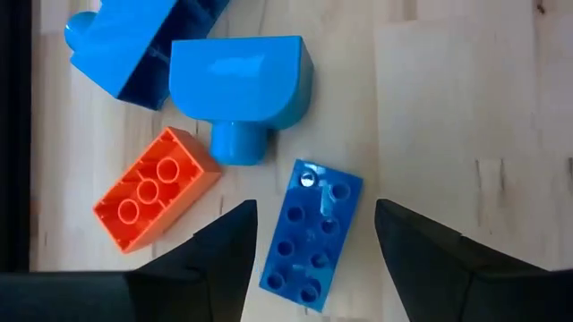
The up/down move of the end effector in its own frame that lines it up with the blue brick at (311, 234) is 2.0 cm down.
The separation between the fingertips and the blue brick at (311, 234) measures 2.6 cm.
